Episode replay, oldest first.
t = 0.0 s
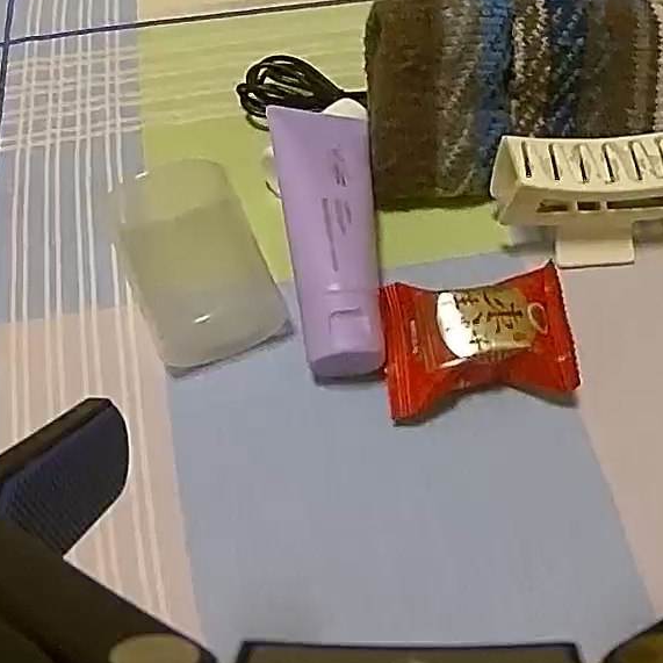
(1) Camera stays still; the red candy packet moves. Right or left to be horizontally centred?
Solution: left
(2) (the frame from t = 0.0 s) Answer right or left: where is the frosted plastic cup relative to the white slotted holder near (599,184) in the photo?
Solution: left
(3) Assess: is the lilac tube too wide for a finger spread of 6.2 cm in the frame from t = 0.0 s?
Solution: nope
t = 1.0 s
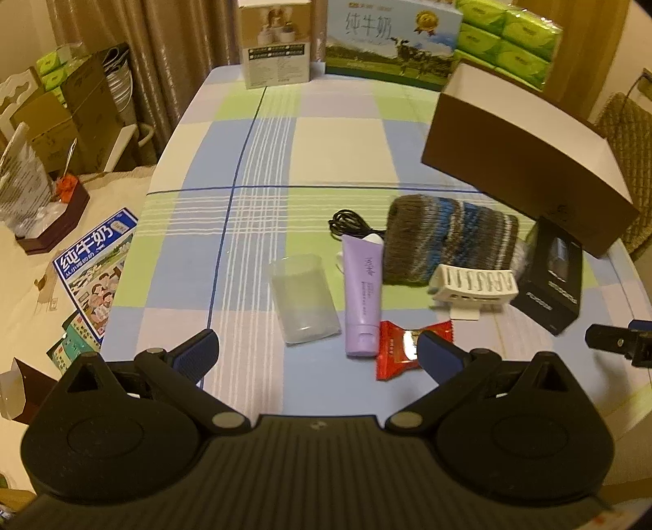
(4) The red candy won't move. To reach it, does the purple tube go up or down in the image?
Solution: down
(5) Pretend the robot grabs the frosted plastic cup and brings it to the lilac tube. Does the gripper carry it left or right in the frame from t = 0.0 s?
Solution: right
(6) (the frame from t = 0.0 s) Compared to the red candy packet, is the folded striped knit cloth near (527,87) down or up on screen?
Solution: up
